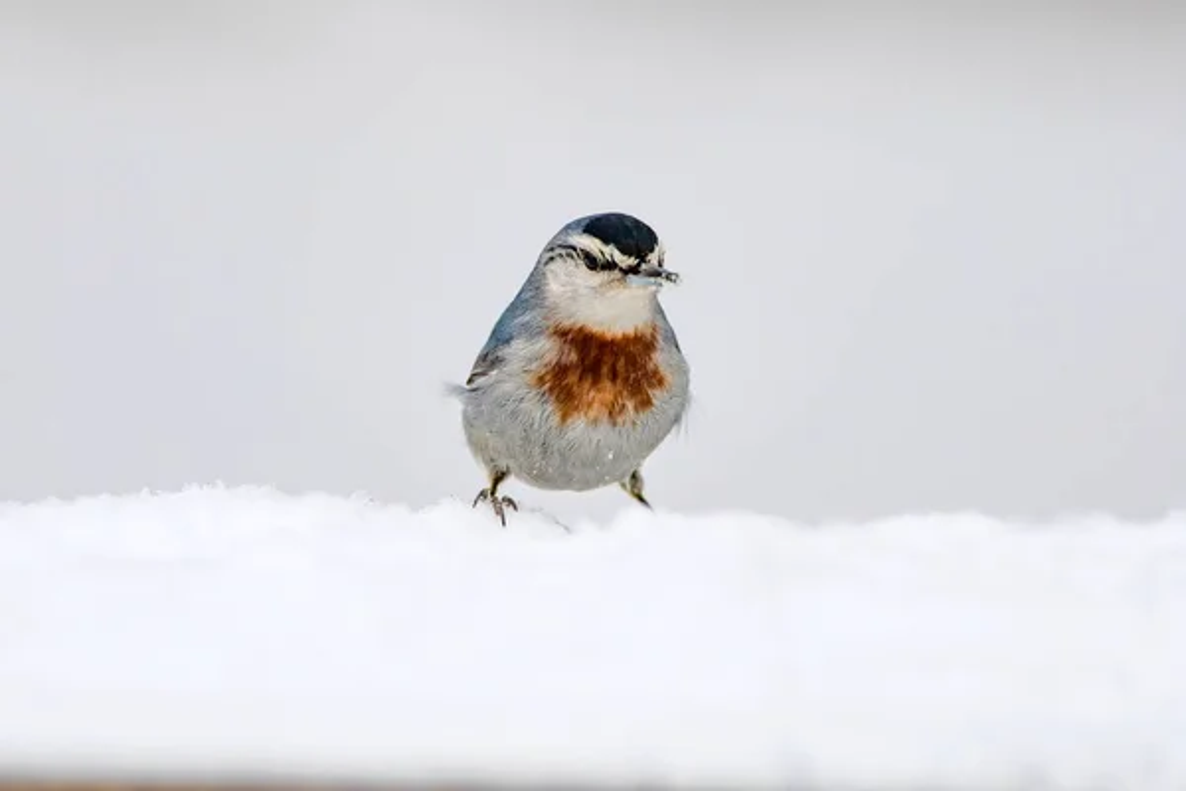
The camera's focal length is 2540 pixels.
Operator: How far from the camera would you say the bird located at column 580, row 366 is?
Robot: 69.7 cm
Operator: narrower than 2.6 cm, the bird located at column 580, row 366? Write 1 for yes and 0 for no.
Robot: 0
